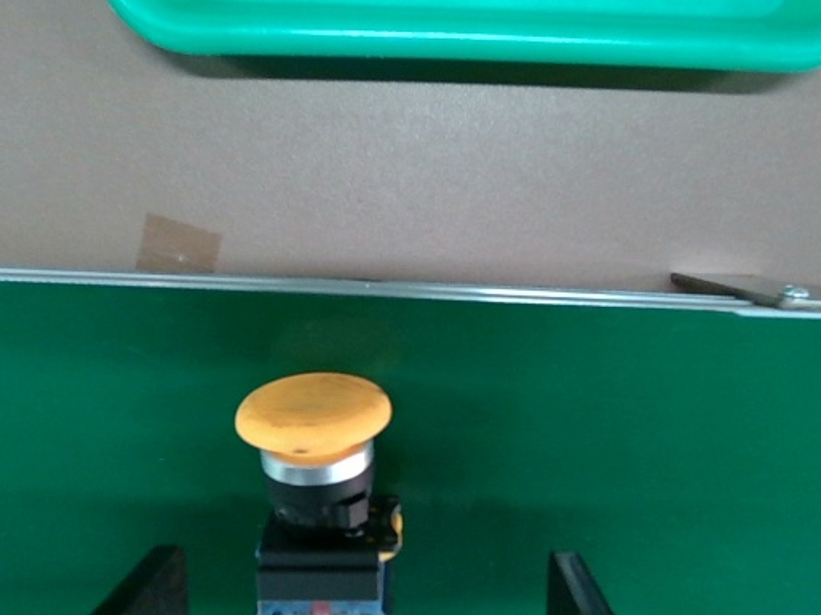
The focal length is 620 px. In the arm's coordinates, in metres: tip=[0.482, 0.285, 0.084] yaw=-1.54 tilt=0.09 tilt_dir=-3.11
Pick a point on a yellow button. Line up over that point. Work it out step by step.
Yellow button: at (310, 419)
Going straight down, the gripper lands at: (372, 566)
Gap right in the picture ≈ -0.015 m
Gap up in the picture ≈ 0.041 m
Picture right, in the arm's axes = (cos(yaw), sin(yaw)) = (cos(-1.54), sin(-1.54)) = (0.031, -1.000)
Picture up, in the arm's axes = (-sin(yaw), cos(yaw)) = (1.000, 0.031)
Move = gap right · picture right + gap up · picture up = -0.015 · (0.031, -1.000) + 0.041 · (1.000, 0.031) = (0.041, 0.016) m
New position = tip + move = (0.482, 0.285) + (0.041, 0.016) = (0.523, 0.301) m
Length of the move = √(0.041² + 0.016²) = 0.044 m
Lined up to begin with (within 0.02 m)? 0.044 ≥ 0.02, so no
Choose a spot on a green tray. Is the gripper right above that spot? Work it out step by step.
Green tray: at (719, 11)
Going straight down, the gripper lands at: (372, 566)
Gap right in the picture ≈ 0.121 m
Gap up in the picture ≈ 0.160 m
Picture right, in the arm's axes = (cos(yaw), sin(yaw)) = (cos(-1.54), sin(-1.54)) = (0.031, -1.000)
Picture up, in the arm's axes = (-sin(yaw), cos(yaw)) = (1.000, 0.031)
Move = gap right · picture right + gap up · picture up = 0.121 · (0.031, -1.000) + 0.160 · (1.000, 0.031) = (0.164, -0.116) m
New position = tip + move = (0.482, 0.285) + (0.164, -0.116) = (0.646, 0.169) m
Length of the move = √(0.164² + (-0.116)²) = 0.201 m
Lined up (within 0.02 m)? 0.201 ≥ 0.02, so no
